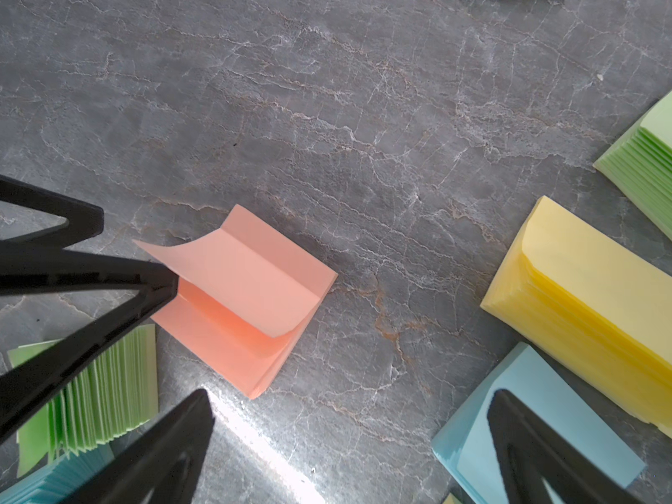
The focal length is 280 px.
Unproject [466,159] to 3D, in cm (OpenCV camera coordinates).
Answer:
(9.2, -6.1, 19.4)

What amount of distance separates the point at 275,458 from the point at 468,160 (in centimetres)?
22.0

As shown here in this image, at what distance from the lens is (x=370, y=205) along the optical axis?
7.70 inches

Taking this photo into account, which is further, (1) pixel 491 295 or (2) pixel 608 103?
(2) pixel 608 103

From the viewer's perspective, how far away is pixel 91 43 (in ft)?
0.780

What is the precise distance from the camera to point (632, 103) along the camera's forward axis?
0.617ft

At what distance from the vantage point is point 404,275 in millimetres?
186

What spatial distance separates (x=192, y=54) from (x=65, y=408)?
233mm

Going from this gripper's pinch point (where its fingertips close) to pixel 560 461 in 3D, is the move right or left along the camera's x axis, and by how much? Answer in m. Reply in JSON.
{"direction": "right", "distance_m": 0.048}

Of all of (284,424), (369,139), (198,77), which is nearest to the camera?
(284,424)

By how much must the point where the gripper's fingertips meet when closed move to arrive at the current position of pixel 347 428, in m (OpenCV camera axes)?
(0.002, 0.052, 0.080)

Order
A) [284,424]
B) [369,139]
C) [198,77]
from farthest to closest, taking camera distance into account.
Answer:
1. [198,77]
2. [369,139]
3. [284,424]

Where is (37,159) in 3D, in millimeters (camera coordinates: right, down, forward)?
(-227, -66, 225)

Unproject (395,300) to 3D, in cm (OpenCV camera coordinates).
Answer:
(3.9, 2.9, 18.4)

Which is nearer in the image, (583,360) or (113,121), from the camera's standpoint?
(583,360)

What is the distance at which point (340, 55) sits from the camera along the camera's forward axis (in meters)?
0.215

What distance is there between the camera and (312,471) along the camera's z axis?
174 mm

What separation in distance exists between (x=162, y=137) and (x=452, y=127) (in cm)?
21.5

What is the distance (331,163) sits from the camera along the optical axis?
0.666 feet

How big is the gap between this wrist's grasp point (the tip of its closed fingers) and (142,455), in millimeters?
57

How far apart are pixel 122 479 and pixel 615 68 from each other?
0.328 m

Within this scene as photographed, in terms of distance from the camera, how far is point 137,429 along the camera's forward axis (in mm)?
187

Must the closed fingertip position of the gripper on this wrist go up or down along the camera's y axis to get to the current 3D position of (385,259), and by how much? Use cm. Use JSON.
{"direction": "up", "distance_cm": 4.4}

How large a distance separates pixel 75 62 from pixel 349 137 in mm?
232

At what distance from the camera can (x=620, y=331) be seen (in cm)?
12.4

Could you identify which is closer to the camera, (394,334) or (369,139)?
(394,334)

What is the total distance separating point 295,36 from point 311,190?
4.72 inches
